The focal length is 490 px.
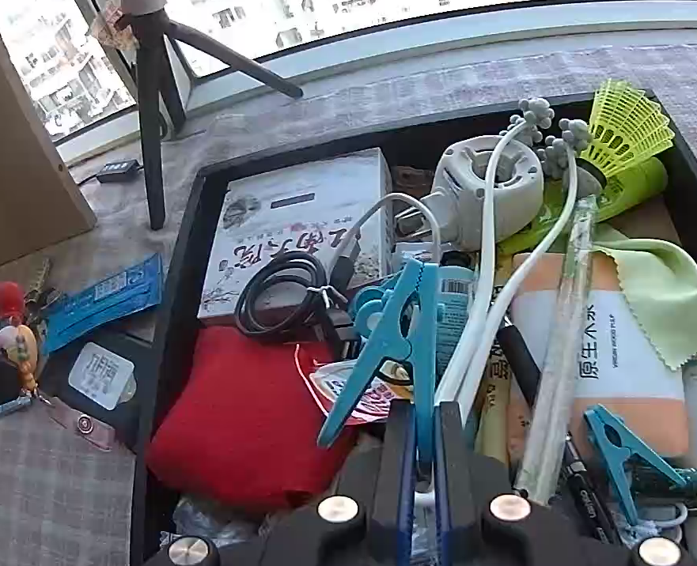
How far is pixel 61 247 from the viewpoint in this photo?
1.513 feet

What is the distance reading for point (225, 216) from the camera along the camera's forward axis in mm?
340

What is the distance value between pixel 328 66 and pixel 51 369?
0.385 meters

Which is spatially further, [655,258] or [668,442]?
[655,258]

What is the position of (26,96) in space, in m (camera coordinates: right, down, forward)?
(-0.314, -0.172, 0.365)

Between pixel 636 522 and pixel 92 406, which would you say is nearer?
pixel 636 522

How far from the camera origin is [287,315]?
0.269m

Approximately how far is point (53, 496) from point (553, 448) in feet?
1.156

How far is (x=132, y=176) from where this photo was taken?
47.5 centimetres

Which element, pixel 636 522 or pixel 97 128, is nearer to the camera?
pixel 636 522

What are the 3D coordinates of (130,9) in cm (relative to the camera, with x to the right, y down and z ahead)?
(-17.3, -20.3, 30.0)

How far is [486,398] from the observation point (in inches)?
8.53

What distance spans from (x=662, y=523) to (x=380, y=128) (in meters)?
0.293

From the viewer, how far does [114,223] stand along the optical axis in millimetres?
446

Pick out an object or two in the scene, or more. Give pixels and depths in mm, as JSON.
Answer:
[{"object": "red cloth", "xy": [249, 425], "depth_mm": 219}, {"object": "teal clothespin", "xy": [399, 333], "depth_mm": 126}]

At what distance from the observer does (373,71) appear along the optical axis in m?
0.454

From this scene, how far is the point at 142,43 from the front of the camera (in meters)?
0.335

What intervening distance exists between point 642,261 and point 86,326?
0.390 metres
